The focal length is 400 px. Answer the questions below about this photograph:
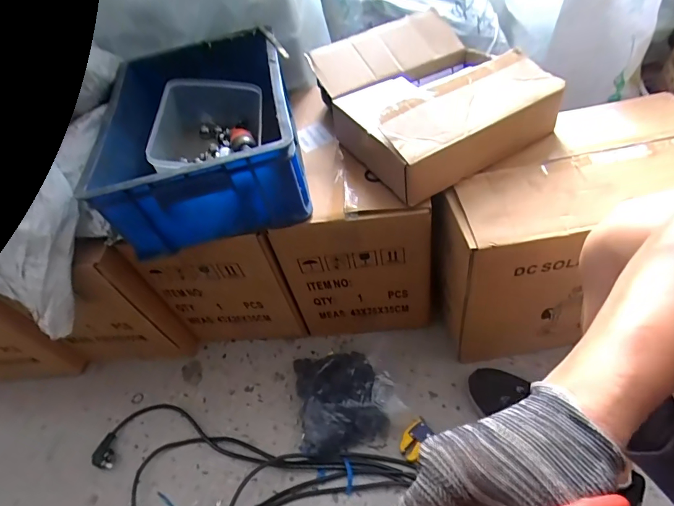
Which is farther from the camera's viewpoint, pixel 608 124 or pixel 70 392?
pixel 70 392

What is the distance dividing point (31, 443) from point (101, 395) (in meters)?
0.15

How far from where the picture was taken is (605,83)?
0.85 meters

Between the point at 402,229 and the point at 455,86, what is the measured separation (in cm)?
23.1

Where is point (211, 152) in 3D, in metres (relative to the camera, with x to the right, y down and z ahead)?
(-0.223, -0.179, 0.713)

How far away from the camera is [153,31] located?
2.565 ft

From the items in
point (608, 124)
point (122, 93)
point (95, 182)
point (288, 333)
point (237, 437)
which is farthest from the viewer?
point (288, 333)

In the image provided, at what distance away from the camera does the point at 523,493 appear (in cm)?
19.2

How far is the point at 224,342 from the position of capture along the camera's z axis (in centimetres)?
92.0

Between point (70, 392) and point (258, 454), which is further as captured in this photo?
point (70, 392)

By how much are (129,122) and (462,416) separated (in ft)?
2.58

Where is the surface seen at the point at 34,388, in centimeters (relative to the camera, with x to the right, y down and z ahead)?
(-69.6, 31.2, 92.0)

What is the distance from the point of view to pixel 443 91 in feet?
1.96

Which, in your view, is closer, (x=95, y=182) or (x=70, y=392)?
(x=95, y=182)

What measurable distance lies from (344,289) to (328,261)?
0.09 meters

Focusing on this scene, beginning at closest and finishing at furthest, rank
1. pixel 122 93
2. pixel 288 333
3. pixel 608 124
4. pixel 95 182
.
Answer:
pixel 95 182 → pixel 608 124 → pixel 122 93 → pixel 288 333

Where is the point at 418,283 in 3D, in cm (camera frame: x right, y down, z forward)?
(15.0, 5.6, 73.8)

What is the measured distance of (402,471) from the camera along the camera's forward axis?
2.273ft

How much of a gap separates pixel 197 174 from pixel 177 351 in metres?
0.50

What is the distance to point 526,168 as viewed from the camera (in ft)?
1.97

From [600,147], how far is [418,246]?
301 millimetres

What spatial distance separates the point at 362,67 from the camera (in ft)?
2.36

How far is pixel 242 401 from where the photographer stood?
82.2 centimetres
